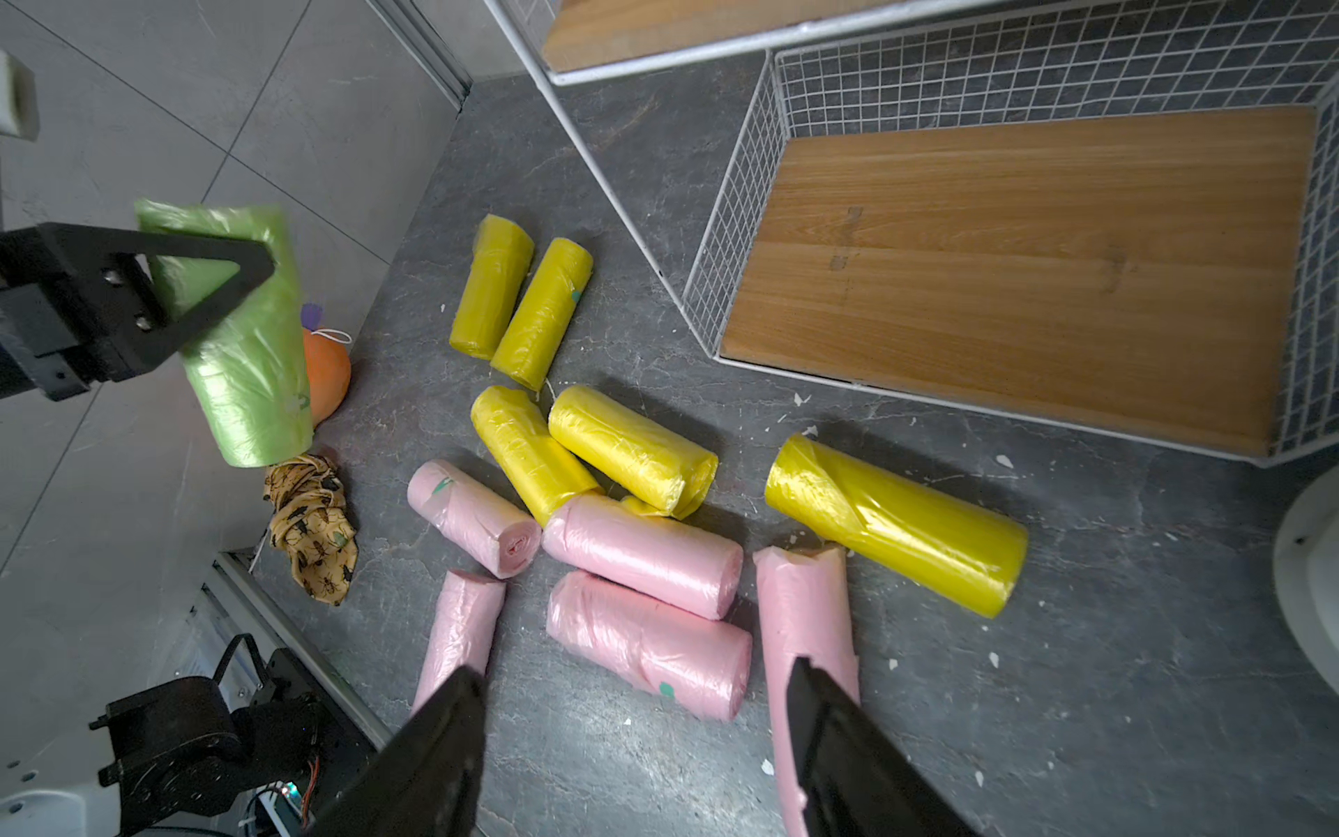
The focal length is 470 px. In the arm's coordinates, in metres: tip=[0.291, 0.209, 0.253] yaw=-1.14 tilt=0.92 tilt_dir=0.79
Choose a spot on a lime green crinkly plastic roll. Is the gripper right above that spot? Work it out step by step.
Lime green crinkly plastic roll: at (244, 361)
Spot straight below the gripper: (806, 642)
Error right in the image ≈ -0.256 m
Error up in the image ≈ 0.134 m
Image right, in the arm's axes = (cos(yaw), sin(yaw)) = (cos(-1.14), sin(-1.14)) = (0.418, -0.909)
Image up, in the arm's axes = (-sin(yaw), cos(yaw)) = (0.909, 0.418)
Move = error right × image right + error up × image up = -0.256 × (0.418, -0.909) + 0.134 × (0.909, 0.418) = (0.015, 0.289) m
New position = tip + move = (0.291, 0.209) + (0.015, 0.289) = (0.306, 0.498) m
Length of the move = √(0.015² + 0.289²) = 0.289 m
Lined up (within 0.02 m)? 0.289 ≥ 0.02, so no
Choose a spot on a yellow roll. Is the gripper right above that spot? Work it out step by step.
Yellow roll: at (950, 545)
Spot straight below the gripper: (806, 642)
Error right in the image ≈ 0.084 m
Error up in the image ≈ 0.046 m
Image right, in the arm's axes = (cos(yaw), sin(yaw)) = (cos(-1.14), sin(-1.14)) = (0.418, -0.909)
Image up, in the arm's axes = (-sin(yaw), cos(yaw)) = (0.909, 0.418)
Move = error right × image right + error up × image up = 0.084 × (0.418, -0.909) + 0.046 × (0.909, 0.418) = (0.077, -0.057) m
New position = tip + move = (0.291, 0.209) + (0.077, -0.057) = (0.368, 0.152) m
Length of the move = √(0.077² + (-0.057)²) = 0.096 m
Lined up (within 0.02 m)? 0.096 ≥ 0.02, so no
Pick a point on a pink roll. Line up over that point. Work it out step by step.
Pink roll: at (681, 655)
Spot straight below the gripper: (806, 642)
Error right in the image ≈ -0.070 m
Error up in the image ≈ -0.008 m
Image right, in the arm's axes = (cos(yaw), sin(yaw)) = (cos(-1.14), sin(-1.14)) = (0.418, -0.909)
Image up, in the arm's axes = (-sin(yaw), cos(yaw)) = (0.909, 0.418)
Move = error right × image right + error up × image up = -0.070 × (0.418, -0.909) + (-0.008) × (0.909, 0.418) = (-0.037, 0.060) m
New position = tip + move = (0.291, 0.209) + (-0.037, 0.060) = (0.254, 0.269) m
Length of the move = √((-0.037)² + 0.060²) = 0.070 m
Lined up before moving (within 0.02 m)? 0.070 ≥ 0.02, so no
